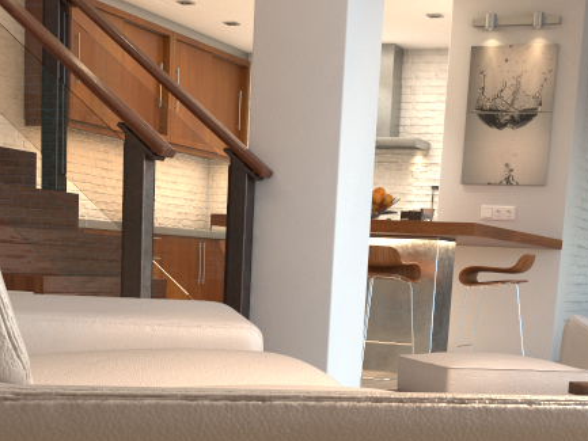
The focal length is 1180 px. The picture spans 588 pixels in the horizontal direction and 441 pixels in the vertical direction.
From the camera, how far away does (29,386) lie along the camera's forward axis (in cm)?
101

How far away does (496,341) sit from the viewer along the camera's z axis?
9.33 m

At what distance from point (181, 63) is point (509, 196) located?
4.04 meters

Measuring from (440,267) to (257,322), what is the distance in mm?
2209

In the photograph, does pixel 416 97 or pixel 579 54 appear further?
pixel 416 97

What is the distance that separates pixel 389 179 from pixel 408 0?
255cm

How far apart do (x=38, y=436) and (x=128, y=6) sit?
10.5 m

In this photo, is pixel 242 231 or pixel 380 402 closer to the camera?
pixel 380 402

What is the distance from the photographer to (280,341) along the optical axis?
216 inches

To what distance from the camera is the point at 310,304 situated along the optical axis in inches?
214

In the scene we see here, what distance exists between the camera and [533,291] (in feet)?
30.3

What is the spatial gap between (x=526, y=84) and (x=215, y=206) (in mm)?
4389

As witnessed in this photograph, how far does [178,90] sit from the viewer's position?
18.6 feet

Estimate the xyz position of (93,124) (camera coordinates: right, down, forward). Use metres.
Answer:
(-0.78, -0.36, 4.82)

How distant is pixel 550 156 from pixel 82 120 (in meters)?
5.20

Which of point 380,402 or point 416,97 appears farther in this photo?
point 416,97

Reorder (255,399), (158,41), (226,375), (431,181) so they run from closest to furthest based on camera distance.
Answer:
(255,399) < (226,375) < (158,41) < (431,181)

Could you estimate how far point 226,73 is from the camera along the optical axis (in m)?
13.0

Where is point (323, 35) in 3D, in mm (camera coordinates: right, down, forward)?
(128, -772, 5487)

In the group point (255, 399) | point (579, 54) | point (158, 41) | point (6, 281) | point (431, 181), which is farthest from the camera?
point (431, 181)

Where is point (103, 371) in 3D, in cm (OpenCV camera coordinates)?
(-37, 29, 229)

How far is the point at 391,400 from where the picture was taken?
107cm

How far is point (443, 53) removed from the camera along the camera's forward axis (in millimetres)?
12508
